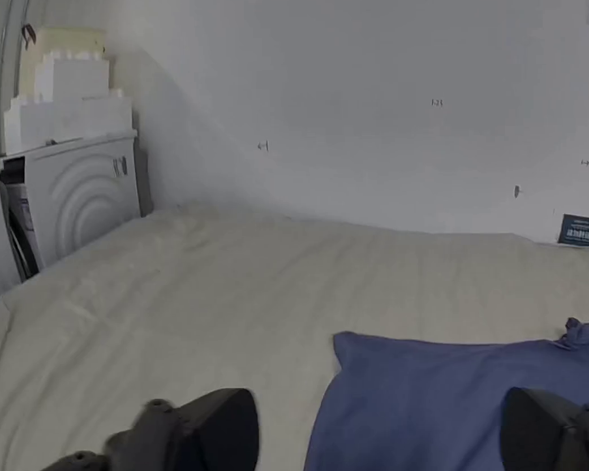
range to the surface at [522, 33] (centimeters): 77.7
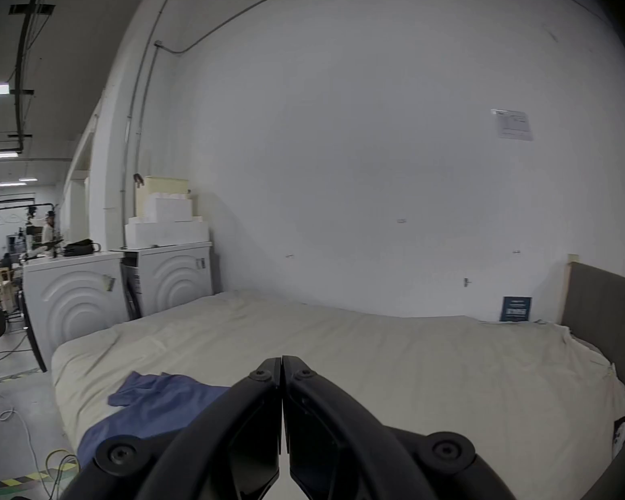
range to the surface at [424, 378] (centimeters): 53.8
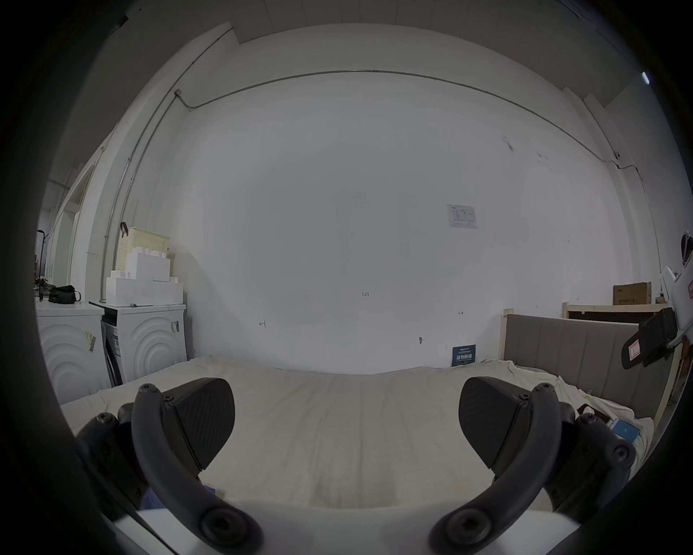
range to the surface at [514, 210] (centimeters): 118.5
